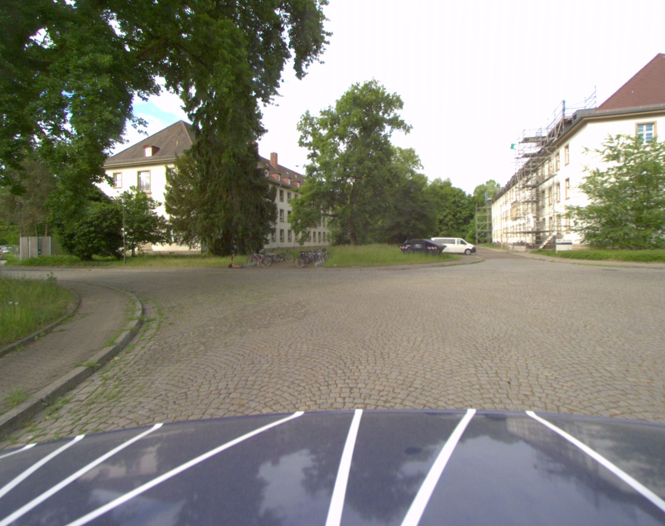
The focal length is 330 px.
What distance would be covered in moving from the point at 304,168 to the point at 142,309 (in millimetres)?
34452

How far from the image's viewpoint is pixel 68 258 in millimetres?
30159

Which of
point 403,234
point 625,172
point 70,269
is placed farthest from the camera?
point 403,234

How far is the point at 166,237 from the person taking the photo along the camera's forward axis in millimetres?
29350

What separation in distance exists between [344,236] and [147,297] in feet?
137

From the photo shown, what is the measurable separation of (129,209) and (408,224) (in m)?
38.3

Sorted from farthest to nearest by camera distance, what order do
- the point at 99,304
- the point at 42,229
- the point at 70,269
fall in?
the point at 42,229 → the point at 70,269 → the point at 99,304

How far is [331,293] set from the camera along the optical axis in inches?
438

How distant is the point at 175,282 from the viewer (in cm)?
1622

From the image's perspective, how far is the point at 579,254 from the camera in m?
23.0

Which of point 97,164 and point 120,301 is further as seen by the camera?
point 120,301

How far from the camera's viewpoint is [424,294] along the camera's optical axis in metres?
9.77

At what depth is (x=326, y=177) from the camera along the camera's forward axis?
45140mm

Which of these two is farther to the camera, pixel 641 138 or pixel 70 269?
pixel 70 269

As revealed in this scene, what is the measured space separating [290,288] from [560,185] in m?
36.2

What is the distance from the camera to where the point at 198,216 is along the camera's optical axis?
28.6 m

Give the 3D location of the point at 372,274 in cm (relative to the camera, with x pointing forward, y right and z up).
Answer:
(1629, 204, -53)

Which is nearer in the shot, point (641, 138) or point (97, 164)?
point (97, 164)

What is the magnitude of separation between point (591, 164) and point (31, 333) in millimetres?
35500

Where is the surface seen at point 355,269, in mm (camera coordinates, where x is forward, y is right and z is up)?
(20564, 1488, -378)

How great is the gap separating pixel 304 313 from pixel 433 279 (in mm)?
6995

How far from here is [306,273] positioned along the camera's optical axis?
18502 mm

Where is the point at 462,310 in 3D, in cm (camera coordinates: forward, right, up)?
(755, 303, -109)
